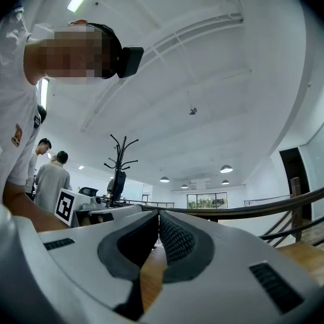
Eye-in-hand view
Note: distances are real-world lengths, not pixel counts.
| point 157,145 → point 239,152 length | 5.23m. |
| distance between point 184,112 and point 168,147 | 2.31m. |
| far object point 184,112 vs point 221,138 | Point 221,138. |
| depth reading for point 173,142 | 5.12m. |
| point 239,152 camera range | 5.20m. |
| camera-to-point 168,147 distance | 5.45m. |
